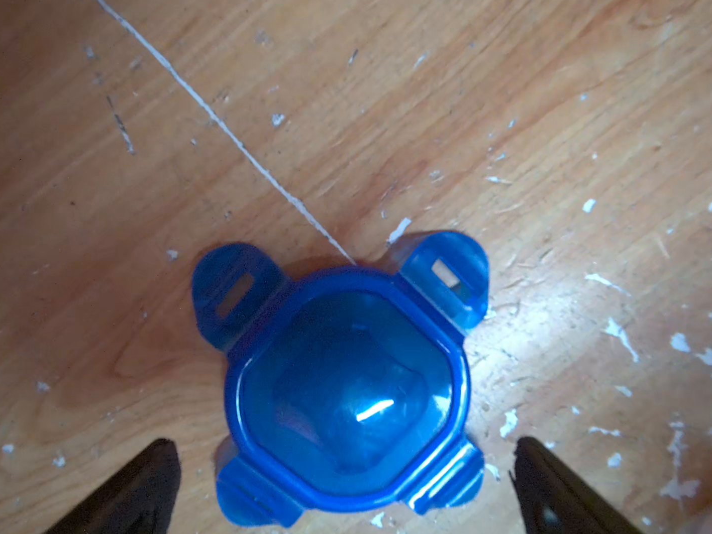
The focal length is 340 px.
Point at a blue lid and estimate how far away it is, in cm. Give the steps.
Pixel: (348, 377)
Edges: (339, 267), (353, 511)
Apparent span = sqrt((353 - 339)**2 + (511 - 267)**2) = 244 px
Actual span ~ 8.4 cm
Distance = focal length * actual span / apparent span = 340 * 8.4 / 244 = 11.7 cm
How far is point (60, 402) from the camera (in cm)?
11.9
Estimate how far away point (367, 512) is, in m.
0.135
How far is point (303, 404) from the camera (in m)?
0.117
